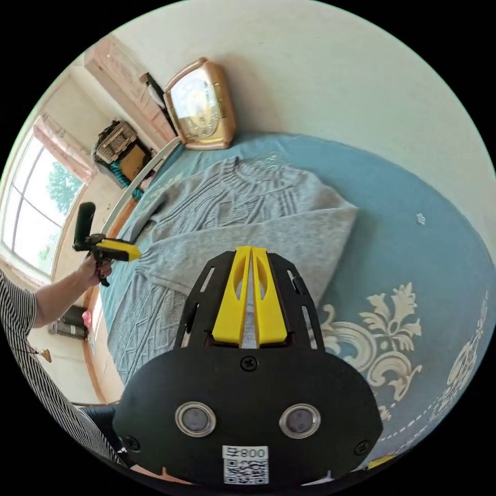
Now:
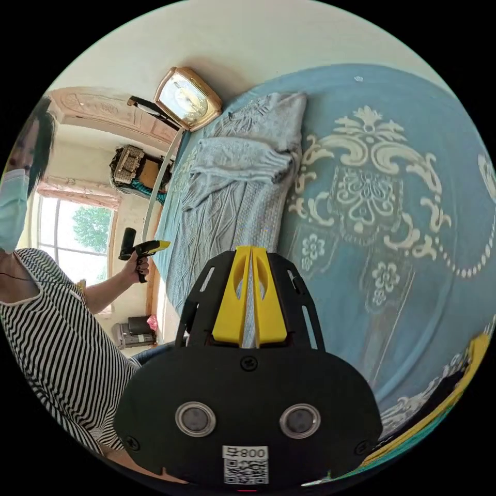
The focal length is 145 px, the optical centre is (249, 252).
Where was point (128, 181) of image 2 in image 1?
[108, 161]
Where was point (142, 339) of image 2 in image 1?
[74, 331]
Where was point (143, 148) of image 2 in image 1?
[138, 131]
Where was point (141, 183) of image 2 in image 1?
[119, 169]
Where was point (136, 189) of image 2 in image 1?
[112, 173]
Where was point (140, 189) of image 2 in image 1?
[117, 174]
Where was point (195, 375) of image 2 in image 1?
on the gripper
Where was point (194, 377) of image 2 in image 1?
on the gripper
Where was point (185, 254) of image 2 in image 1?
[134, 331]
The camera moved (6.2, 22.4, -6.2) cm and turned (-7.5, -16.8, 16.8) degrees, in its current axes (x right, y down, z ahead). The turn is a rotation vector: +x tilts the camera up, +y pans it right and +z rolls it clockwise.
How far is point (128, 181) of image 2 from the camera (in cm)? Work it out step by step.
Same point in image 1: (108, 161)
Lens distortion: too large to triangulate
Depth by eye ≈ 144.3 cm
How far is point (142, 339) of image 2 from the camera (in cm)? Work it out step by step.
Same point in image 1: (74, 331)
Lens distortion: too large to triangulate
Depth by eye ≈ 247.7 cm
